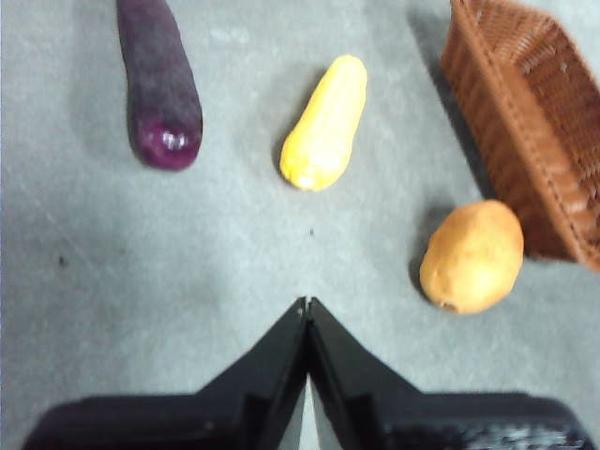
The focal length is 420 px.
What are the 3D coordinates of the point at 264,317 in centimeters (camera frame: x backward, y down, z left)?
(-24.9, 5.4, 2.5)

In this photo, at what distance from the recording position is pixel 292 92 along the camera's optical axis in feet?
1.107

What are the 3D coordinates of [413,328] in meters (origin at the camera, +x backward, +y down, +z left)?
(-0.295, 0.071, -0.074)

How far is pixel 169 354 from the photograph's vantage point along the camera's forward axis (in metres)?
0.218

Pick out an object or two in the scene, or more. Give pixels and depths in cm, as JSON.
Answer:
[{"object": "eggplant", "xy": [160, 89], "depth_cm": 23.7}]

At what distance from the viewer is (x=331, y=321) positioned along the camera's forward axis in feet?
0.368

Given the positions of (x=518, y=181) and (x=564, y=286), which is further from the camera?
(x=564, y=286)

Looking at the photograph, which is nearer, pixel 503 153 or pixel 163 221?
pixel 163 221

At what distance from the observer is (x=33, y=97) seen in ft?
0.792

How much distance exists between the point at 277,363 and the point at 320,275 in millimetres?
189

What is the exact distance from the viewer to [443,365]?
293 mm

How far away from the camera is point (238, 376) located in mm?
85

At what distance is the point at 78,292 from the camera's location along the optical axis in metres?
0.211

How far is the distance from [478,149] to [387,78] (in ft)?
0.372

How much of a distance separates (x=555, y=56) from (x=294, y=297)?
399 millimetres

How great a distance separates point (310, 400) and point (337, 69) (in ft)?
0.769

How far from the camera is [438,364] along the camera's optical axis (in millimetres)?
291

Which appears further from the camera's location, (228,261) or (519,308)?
(519,308)
